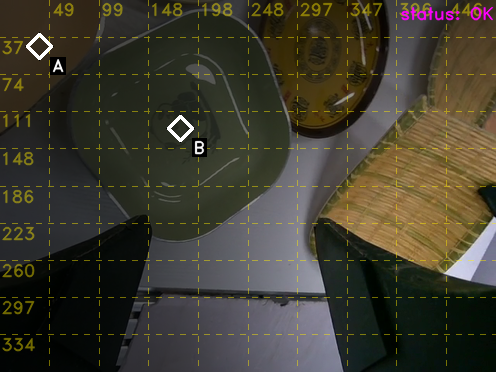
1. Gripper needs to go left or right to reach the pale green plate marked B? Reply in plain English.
Horizontally, the pale green plate marked B is offset from the gripper to the left.
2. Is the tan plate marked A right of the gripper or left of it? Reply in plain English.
The side of the gripper that the tan plate marked A is on is the left.
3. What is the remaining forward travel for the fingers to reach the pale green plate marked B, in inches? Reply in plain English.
Projected onto the approach axis, the distance from the fingertips to the pale green plate marked B comes to 4.1in.
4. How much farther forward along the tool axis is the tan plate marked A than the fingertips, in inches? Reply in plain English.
The fingertips would draw even with the tan plate marked A after a forward move of 3.7in.
